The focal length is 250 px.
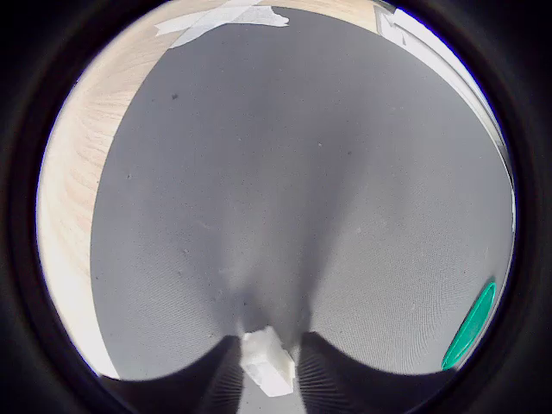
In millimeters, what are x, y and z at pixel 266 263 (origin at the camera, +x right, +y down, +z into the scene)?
(-4, 17, 85)

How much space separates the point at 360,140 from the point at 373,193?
0.069ft

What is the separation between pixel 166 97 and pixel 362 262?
0.356 feet

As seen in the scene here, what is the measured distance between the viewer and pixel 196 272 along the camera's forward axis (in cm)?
8.5

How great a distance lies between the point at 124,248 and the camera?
0.282 feet

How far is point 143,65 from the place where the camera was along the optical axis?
0.283ft

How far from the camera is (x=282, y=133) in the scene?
8.5 cm

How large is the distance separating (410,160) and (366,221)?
0.033m

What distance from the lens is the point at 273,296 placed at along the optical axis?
3.34 inches

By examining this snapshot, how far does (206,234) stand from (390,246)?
69 mm

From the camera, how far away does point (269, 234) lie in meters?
0.085

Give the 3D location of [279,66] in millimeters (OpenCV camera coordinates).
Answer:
(0, -63, 85)

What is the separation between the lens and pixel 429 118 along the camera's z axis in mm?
83

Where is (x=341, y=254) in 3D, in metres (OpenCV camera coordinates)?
(0.022, 0.014, 0.084)

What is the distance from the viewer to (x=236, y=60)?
0.085 meters

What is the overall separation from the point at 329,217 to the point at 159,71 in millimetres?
112

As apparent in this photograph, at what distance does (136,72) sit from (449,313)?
23.4cm

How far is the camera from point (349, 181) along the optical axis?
8.4 cm
